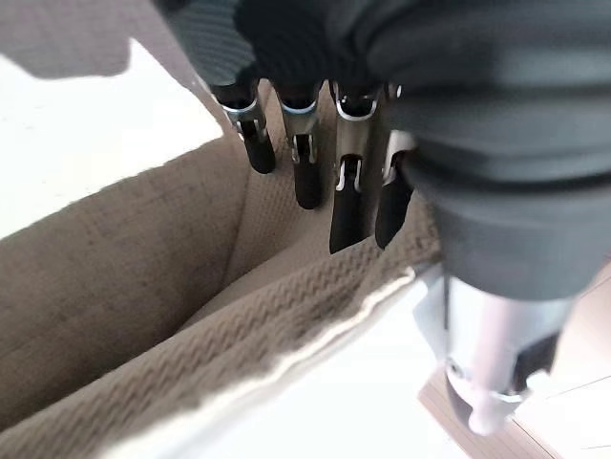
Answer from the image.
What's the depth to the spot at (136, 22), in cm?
13.0 cm.

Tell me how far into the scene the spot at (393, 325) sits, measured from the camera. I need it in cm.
8.6 cm.

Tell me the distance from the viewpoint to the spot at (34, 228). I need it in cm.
12.1 cm.

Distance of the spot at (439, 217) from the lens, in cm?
6.5 cm.

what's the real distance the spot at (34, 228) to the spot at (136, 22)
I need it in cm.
9.7 cm.

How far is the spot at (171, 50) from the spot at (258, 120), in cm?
6.0 cm.

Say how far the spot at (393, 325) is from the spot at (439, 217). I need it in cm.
3.6 cm.

